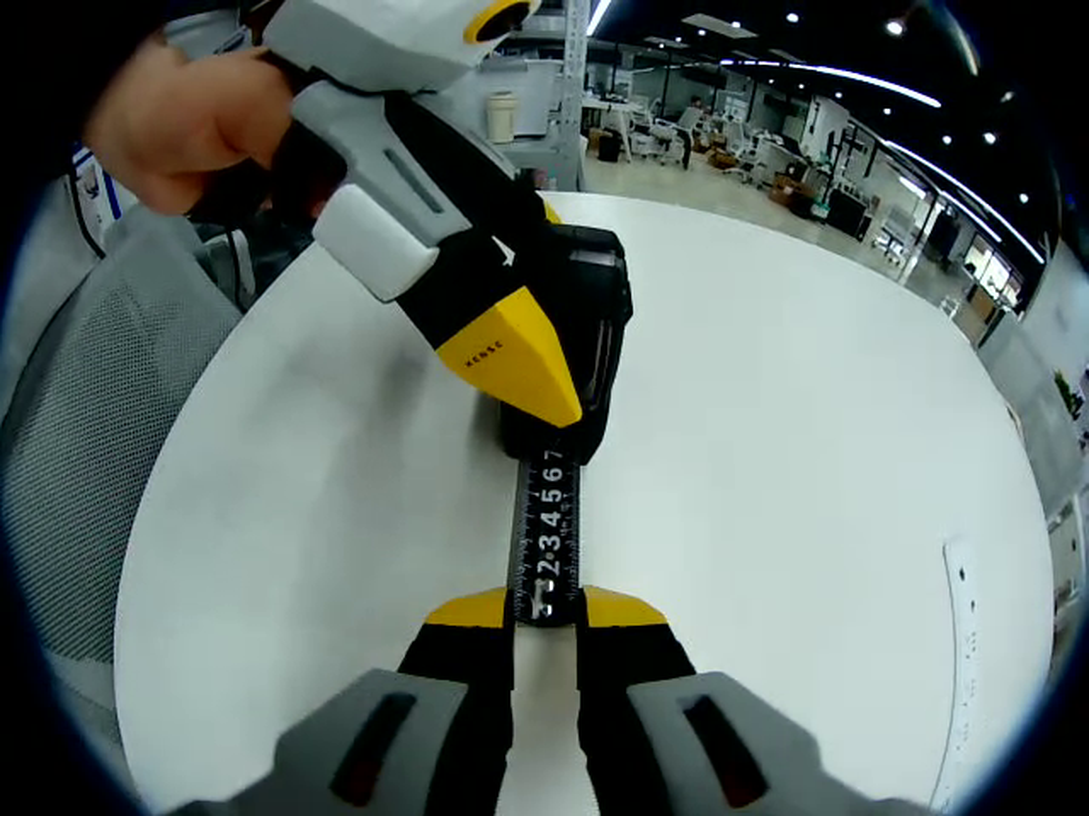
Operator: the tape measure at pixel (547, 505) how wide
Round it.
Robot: About 0.02 meters across.
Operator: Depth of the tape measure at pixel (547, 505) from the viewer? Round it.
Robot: The camera is 0.13 meters from the tape measure at pixel (547, 505).
